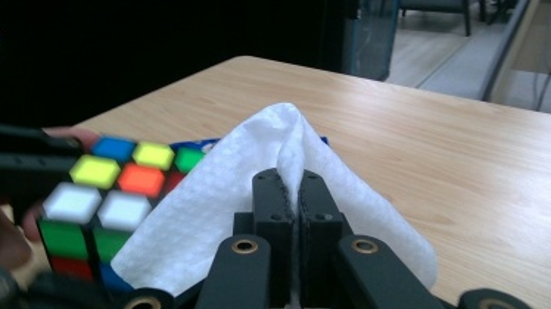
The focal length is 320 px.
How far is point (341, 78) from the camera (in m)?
0.514
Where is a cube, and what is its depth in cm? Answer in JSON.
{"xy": [112, 199], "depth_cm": 12.3}
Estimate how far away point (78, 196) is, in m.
0.119
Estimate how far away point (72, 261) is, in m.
0.121
